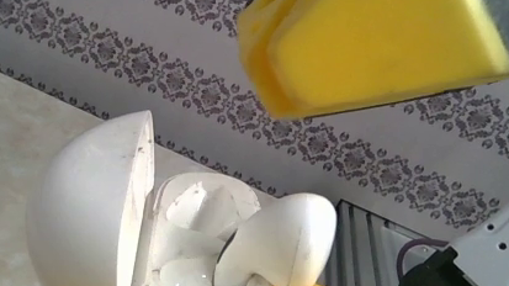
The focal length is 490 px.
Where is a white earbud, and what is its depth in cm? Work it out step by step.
Pixel: (282, 244)
Endpoints: (221, 251), (333, 240)
Apparent span = √((333 - 221)² + (251 - 240)²) = 113 px
Physical span ≈ 1.7 cm
Depth = focal length · physical span / apparent span = 490 · 1.7 / 113 = 7.4 cm
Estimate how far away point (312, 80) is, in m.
0.093
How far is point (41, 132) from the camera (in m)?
0.636
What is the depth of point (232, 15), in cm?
69.4
